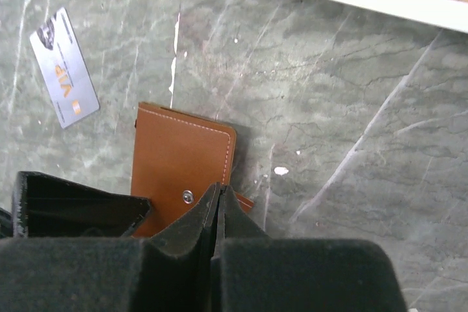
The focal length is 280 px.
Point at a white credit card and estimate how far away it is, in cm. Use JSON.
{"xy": [58, 55], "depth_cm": 23.5}
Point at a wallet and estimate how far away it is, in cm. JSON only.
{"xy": [184, 144], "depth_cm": 17.2}
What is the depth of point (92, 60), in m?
0.220
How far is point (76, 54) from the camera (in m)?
0.226
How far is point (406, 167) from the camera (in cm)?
14.2
